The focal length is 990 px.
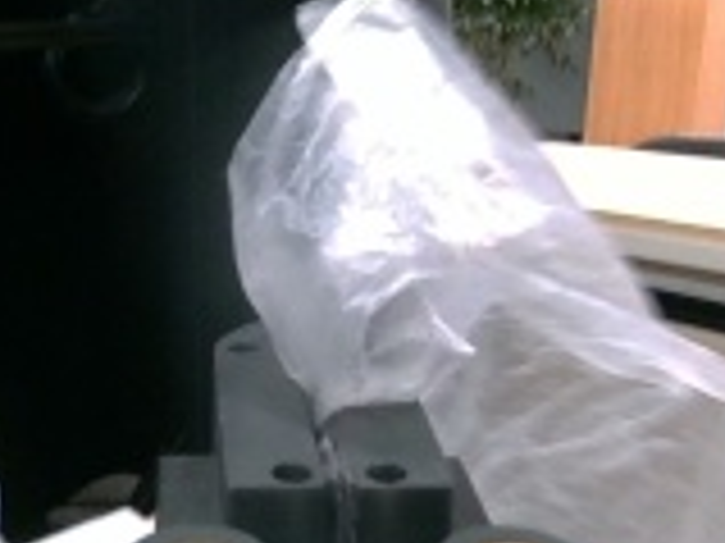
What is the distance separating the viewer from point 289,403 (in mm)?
97

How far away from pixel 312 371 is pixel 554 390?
31mm

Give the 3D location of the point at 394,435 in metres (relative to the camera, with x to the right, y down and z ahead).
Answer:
(0.003, 0.015, 0.090)

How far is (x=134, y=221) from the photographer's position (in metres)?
1.508

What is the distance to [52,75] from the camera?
137.5 centimetres

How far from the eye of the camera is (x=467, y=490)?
3.48 inches

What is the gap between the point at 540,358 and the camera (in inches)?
4.67

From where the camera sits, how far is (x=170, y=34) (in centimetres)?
139.8

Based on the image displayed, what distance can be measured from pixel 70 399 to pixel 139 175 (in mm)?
357

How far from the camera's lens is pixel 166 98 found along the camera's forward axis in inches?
56.28

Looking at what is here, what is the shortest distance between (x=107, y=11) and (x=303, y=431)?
1.397 metres

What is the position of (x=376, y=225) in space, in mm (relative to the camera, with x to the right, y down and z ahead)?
(1, -5, 115)

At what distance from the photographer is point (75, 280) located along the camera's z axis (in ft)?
4.735

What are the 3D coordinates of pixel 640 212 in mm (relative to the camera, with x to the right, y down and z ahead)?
(399, -84, 1541)

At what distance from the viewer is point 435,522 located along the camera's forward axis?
8.2cm
